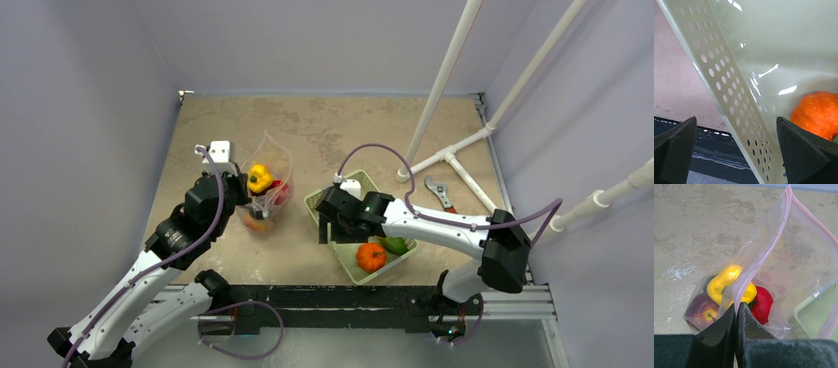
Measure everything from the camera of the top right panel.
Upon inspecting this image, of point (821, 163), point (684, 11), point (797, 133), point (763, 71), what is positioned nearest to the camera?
point (821, 163)

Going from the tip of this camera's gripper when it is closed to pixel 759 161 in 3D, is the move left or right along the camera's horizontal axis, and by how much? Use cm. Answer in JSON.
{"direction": "right", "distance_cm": 2.4}

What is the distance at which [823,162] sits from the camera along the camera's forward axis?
70 mm

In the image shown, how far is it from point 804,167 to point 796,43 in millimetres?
148

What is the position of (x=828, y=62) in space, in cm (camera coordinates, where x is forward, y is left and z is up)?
(20.0, -9.7, 3.4)

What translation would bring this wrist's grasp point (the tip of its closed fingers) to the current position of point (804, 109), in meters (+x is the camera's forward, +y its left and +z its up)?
(0.040, -0.073, 0.009)

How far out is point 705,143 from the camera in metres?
0.29

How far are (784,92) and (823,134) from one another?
0.07m

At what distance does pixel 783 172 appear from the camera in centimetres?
22.6

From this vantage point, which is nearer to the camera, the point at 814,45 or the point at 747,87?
the point at 814,45

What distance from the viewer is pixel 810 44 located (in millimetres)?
196

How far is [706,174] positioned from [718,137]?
102mm

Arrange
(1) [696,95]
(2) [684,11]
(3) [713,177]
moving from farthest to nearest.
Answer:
1. (3) [713,177]
2. (1) [696,95]
3. (2) [684,11]

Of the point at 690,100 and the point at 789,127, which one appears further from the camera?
the point at 690,100

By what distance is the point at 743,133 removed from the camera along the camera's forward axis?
0.600 feet

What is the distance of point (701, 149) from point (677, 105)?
94mm

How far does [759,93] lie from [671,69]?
0.14 meters

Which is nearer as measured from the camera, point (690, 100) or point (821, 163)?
point (821, 163)

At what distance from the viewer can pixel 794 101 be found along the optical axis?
0.23 meters

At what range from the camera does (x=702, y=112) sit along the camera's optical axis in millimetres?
269

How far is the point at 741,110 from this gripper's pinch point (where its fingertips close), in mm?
46

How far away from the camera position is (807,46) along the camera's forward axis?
7.75 inches

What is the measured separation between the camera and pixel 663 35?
0.22m

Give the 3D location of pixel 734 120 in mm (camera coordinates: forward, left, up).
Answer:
(169, 13, -29)

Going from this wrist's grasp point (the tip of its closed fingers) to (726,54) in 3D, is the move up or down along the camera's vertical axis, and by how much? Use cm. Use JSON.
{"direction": "up", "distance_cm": 7.4}

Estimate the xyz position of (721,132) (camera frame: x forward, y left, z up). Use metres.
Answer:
(0.277, 0.041, -0.068)

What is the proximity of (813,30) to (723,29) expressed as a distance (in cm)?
10.5
